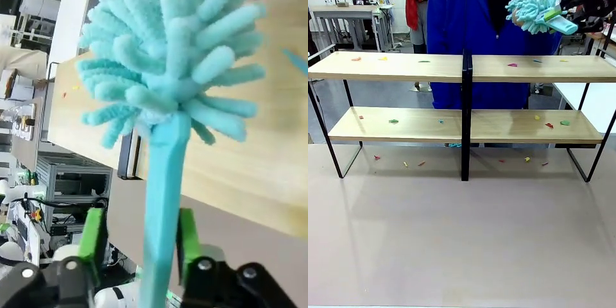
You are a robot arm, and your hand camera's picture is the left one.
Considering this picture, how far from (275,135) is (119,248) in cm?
90.8

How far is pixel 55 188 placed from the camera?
2.388m

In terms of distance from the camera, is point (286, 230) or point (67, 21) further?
point (67, 21)

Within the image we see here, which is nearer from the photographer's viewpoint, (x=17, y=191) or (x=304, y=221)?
(x=304, y=221)

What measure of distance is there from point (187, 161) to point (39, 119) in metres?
1.931

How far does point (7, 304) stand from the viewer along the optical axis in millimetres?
78

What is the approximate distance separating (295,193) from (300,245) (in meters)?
0.383

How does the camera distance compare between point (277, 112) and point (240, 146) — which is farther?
point (240, 146)

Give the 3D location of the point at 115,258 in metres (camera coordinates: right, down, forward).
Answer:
(-0.372, 1.043, 2.612)

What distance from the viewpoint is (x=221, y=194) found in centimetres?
24.6

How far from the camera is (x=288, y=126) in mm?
198

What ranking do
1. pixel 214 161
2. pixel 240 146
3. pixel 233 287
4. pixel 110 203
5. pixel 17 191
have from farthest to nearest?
pixel 17 191, pixel 110 203, pixel 214 161, pixel 240 146, pixel 233 287

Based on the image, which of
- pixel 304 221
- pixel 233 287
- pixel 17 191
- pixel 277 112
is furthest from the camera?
pixel 17 191

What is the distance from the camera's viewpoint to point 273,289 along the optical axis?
0.287 feet

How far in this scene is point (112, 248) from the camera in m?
2.631

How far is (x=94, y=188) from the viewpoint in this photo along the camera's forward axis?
2.587 m

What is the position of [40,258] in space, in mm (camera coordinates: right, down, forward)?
(-992, 934, 2181)

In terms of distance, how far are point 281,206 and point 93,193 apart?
245.5 cm

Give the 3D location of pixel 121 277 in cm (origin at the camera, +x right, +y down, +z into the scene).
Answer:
(-27.8, 112.9, 232.7)

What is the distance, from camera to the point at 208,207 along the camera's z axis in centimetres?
68.5

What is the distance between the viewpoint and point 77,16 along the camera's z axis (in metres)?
1.555

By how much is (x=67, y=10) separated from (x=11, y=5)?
15.878 feet

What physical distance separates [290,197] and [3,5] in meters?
6.816
